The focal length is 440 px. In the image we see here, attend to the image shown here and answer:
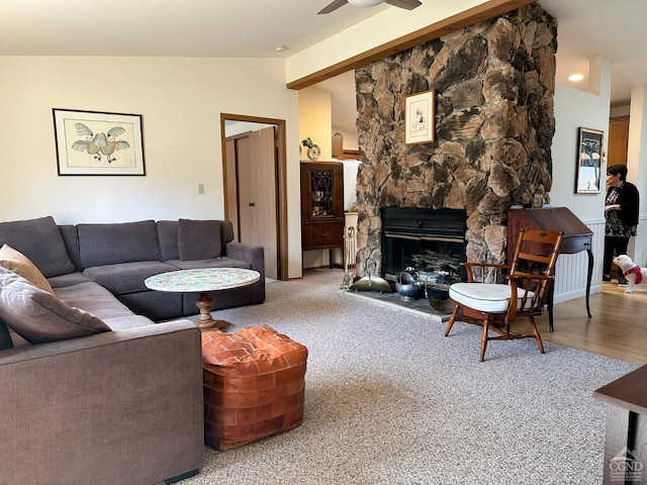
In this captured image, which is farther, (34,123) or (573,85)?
(573,85)

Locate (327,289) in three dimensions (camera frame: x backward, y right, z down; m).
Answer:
(-5.05, 0.04, 0.54)

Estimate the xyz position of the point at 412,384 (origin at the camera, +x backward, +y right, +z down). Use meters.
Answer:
(-2.48, 0.51, 0.81)

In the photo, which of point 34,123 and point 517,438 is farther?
point 34,123

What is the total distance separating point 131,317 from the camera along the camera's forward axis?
7.76ft

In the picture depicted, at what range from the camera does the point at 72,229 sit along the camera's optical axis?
4004mm

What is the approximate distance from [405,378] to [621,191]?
4.42 m

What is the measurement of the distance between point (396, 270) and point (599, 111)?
8.71 ft

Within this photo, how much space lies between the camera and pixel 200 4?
11.0 feet

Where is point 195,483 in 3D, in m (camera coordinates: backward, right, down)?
(-1.66, -0.49, 0.92)

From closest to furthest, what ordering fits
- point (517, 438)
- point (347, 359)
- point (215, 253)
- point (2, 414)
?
point (2, 414)
point (517, 438)
point (347, 359)
point (215, 253)

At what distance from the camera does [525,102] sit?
3621 mm

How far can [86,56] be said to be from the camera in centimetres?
420

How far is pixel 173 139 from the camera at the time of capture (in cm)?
473

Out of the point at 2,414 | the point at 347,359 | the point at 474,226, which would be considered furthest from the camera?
the point at 474,226

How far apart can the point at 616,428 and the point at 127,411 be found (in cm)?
153

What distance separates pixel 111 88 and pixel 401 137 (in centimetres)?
295

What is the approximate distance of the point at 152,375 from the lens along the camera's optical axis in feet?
5.08

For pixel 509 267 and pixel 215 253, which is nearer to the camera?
pixel 509 267

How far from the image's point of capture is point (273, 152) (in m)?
5.53

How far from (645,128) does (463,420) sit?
5.35 m

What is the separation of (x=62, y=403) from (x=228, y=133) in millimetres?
6101

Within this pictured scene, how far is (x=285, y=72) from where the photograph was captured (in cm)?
541
